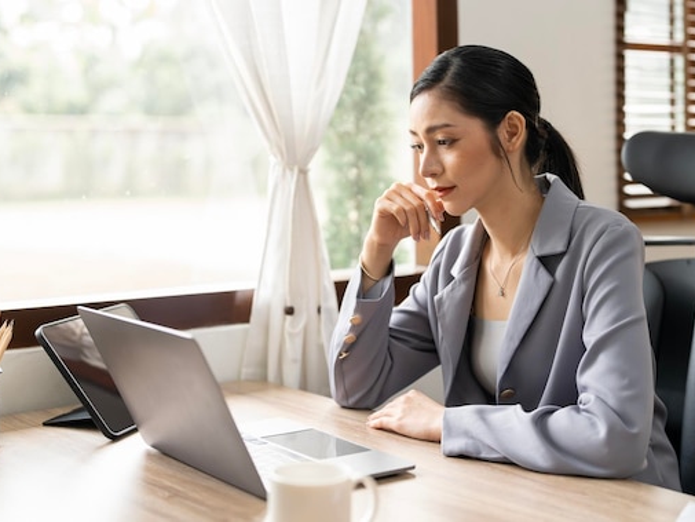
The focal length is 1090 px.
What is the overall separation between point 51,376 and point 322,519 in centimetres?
121

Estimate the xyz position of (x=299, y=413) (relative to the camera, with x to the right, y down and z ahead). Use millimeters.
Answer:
(-90, 285, 2030)

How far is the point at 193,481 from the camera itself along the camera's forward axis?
160 cm

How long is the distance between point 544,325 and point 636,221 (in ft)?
4.95

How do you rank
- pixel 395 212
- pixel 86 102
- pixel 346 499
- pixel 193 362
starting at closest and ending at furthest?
1. pixel 346 499
2. pixel 193 362
3. pixel 395 212
4. pixel 86 102

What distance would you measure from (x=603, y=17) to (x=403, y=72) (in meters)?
0.69

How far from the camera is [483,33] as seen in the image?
2.89 meters

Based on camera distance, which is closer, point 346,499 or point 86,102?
point 346,499

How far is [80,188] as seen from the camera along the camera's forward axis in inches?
95.4

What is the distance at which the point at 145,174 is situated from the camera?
8.20 ft

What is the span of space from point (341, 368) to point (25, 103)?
2.97 ft

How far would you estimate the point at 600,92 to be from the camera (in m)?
3.17

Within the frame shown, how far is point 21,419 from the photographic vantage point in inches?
81.0

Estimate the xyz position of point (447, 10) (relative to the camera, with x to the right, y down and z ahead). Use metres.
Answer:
(0.26, -0.65, 2.80)

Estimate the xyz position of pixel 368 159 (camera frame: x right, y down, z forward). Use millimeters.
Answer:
(55, -269, 2865)

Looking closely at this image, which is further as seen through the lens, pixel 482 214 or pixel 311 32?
pixel 311 32

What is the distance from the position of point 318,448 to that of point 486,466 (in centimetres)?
27

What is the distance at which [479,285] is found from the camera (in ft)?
6.86

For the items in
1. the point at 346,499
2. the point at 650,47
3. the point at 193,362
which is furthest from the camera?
the point at 650,47

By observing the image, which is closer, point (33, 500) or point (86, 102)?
point (33, 500)

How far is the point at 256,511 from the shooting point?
1.44 m

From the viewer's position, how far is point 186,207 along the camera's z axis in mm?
2557

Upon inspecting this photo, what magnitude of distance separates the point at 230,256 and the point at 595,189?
1.18 meters
